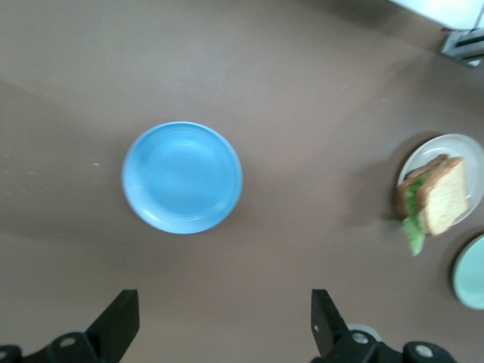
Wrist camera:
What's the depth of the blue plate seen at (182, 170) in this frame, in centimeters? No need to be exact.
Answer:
I'd say 52 cm.
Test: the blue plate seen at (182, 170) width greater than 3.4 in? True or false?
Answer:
True.
